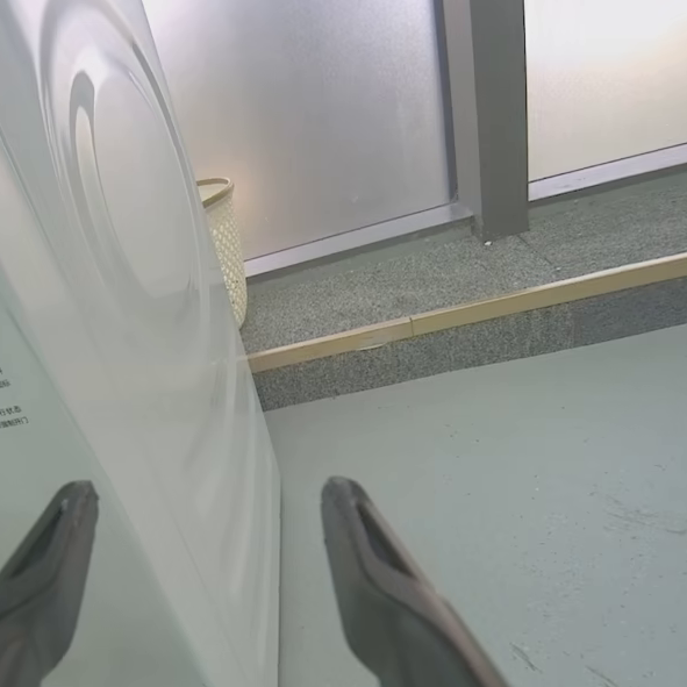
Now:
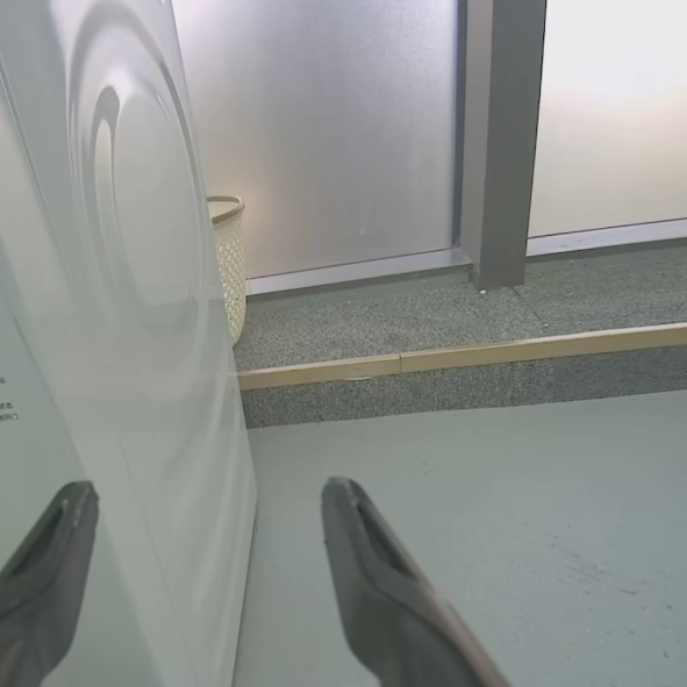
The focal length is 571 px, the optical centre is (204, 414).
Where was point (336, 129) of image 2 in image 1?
[319, 97]
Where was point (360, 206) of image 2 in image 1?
[353, 172]
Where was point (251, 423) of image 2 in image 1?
[266, 405]
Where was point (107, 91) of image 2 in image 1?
[80, 76]
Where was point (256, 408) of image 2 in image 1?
[269, 390]
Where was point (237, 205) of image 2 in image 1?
[227, 185]
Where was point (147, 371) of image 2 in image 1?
[155, 361]
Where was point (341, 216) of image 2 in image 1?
[334, 185]
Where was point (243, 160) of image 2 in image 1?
[228, 141]
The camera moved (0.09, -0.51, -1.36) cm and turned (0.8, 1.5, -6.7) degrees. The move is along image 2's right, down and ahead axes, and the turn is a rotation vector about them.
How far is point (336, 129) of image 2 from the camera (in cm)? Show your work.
In image 1: (319, 97)
Lens distortion: small
Corrected for the turn = (319, 97) rotated by (-0.8, -1.5, 6.7) degrees = (338, 124)
Disparity in y = 124 - 129 = -5 px, too small to triangulate
Depth by eye ≈ 109.6 cm
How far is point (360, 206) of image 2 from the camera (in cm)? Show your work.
In image 1: (353, 172)
Lens distortion: small
Corrected for the turn = (353, 172) rotated by (-0.8, -1.5, 6.7) degrees = (363, 201)
Disparity in y = 201 - 206 = -5 px, too small to triangulate
Depth by eye ≈ 116.9 cm
